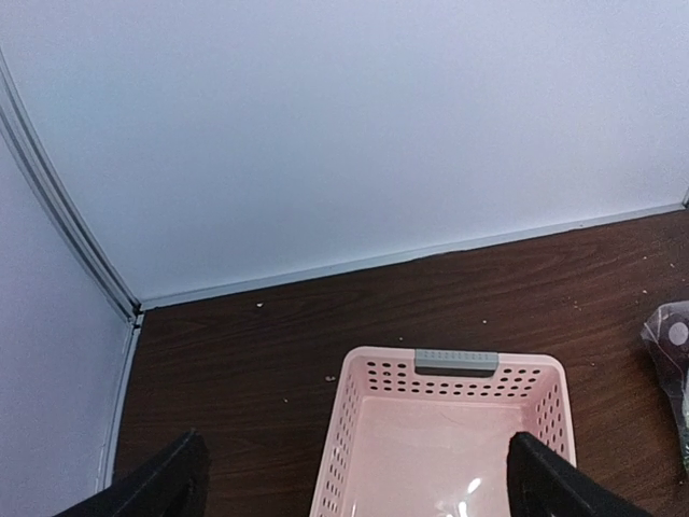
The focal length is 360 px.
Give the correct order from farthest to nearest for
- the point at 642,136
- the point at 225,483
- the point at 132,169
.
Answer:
1. the point at 642,136
2. the point at 132,169
3. the point at 225,483

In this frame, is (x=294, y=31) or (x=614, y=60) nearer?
(x=294, y=31)

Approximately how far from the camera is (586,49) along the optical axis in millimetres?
370

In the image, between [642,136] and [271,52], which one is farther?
[642,136]

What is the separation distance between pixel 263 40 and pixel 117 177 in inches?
10.27

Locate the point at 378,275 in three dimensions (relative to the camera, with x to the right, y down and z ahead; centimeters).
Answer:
(3.5, 0.9, 52.1)

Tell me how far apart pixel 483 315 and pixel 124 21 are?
56.7 centimetres

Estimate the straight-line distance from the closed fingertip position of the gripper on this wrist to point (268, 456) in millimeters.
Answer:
306

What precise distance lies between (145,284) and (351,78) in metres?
0.445

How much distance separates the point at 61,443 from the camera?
0.296 metres

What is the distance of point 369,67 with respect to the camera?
374mm

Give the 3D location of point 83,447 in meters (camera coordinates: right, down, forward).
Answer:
(-0.336, 0.221, 0.324)

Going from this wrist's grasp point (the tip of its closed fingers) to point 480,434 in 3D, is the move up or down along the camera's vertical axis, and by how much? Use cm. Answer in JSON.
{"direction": "down", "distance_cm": 12.0}

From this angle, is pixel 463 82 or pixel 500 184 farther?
pixel 500 184

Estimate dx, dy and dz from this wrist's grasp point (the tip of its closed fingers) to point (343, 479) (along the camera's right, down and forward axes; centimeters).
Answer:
(-1.1, 14.8, 21.2)

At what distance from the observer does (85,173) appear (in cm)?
38.8

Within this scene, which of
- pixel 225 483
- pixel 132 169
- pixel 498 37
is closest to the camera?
pixel 225 483

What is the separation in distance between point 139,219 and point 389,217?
0.362 m

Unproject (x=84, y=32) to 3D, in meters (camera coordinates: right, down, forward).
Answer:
(-0.311, -0.272, 0.274)

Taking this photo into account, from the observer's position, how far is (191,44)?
1.052 ft

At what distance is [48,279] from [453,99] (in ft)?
1.909

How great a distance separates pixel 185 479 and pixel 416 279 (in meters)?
0.451

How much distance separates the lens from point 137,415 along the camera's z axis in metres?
0.384

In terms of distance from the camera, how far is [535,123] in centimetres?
44.2

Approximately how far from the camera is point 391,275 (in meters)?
0.518

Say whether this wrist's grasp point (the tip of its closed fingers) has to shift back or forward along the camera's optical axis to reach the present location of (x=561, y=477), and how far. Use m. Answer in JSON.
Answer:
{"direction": "back", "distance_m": 0.030}

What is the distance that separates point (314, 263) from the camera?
55.0 centimetres
